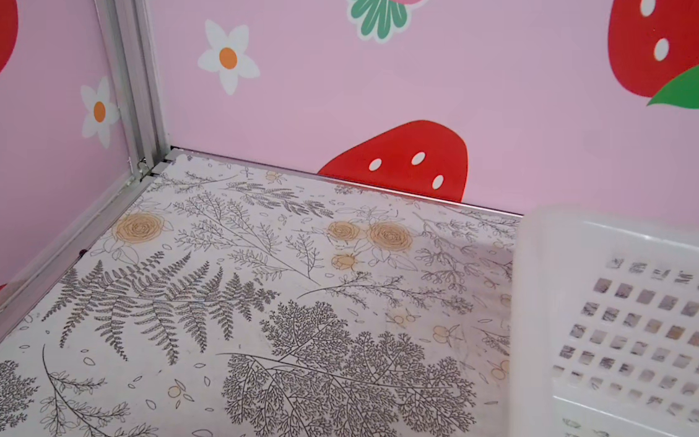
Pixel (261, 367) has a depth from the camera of 24.3 cm.
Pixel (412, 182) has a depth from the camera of 45.5 cm.
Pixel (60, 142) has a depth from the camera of 35.7 cm.
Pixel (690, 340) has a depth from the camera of 23.9 cm.
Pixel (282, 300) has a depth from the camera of 28.9 cm.
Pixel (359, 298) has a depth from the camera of 29.8 cm.
